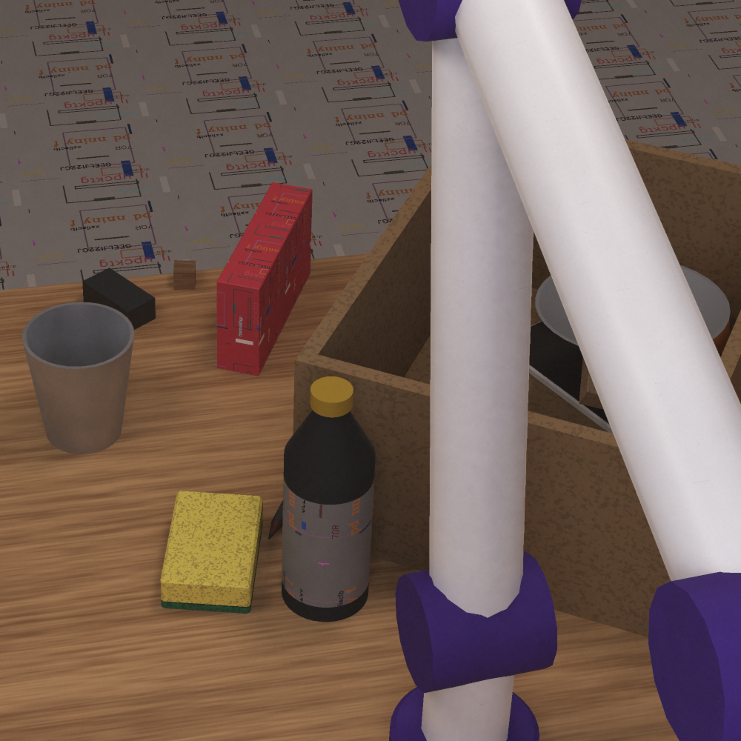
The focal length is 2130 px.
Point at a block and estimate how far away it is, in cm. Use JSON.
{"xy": [120, 296], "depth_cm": 186.0}
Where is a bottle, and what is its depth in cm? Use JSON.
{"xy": [327, 508], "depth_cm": 151.6}
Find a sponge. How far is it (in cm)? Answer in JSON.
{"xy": [212, 552], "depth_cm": 159.8}
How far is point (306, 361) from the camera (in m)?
1.56
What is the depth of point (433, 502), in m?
1.34
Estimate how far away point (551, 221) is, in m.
1.06
